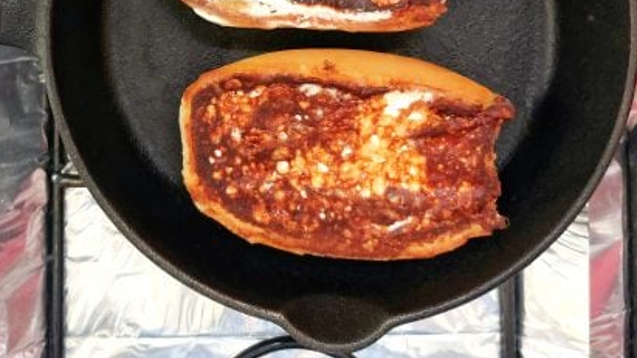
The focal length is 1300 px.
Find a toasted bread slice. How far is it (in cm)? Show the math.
Pixel: (344, 152)
Edges: (183, 137), (493, 168)
Span in the image = √((493 - 183)² + (168 - 137)²) = 312 px
Actual span ≈ 11.3 cm
Distance = focal length · actual span / span in the image = 1300 · 11.3 / 312 = 47.1 cm
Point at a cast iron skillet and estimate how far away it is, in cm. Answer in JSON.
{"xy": [157, 44], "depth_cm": 51.0}
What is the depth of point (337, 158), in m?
0.469
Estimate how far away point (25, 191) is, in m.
0.508
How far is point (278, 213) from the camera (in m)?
0.474
